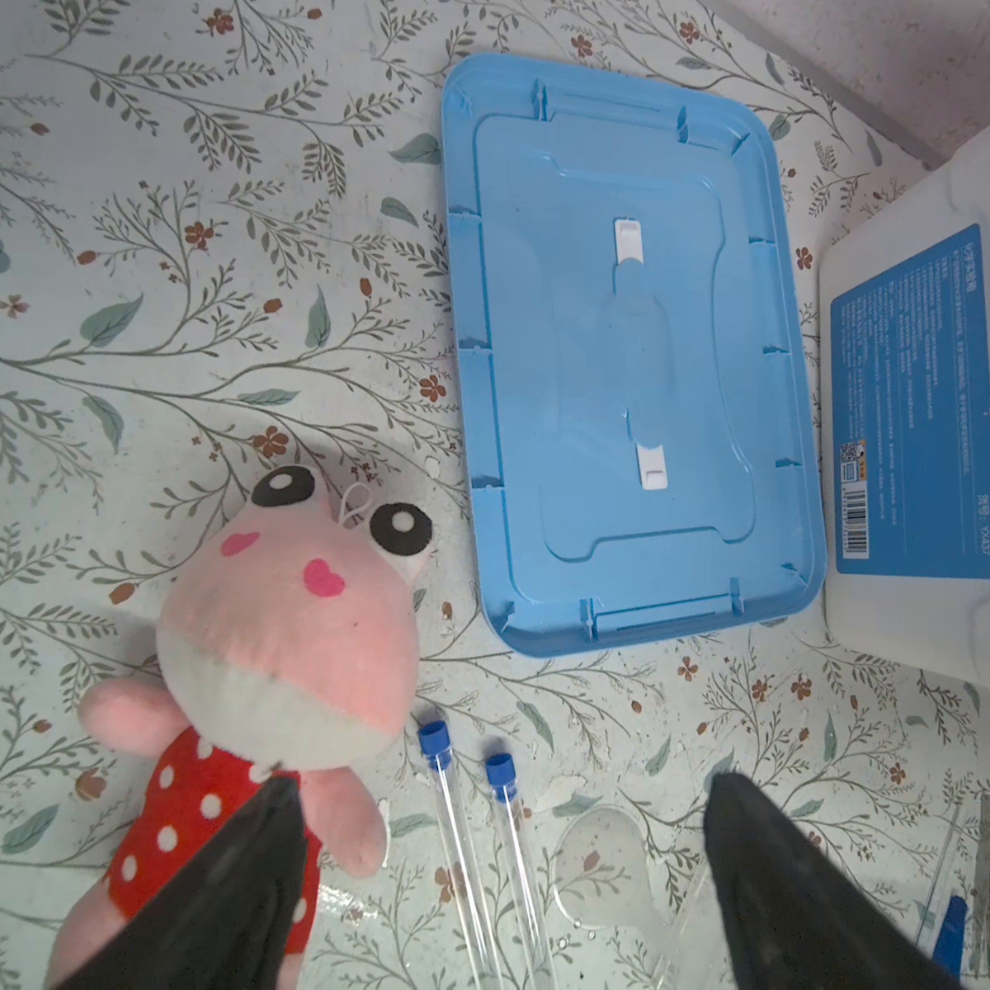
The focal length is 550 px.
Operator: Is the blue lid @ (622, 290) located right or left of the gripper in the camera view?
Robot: right
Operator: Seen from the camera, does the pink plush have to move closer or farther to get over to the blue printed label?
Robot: farther
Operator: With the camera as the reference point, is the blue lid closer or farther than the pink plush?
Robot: farther
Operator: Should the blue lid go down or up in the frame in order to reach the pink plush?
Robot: down
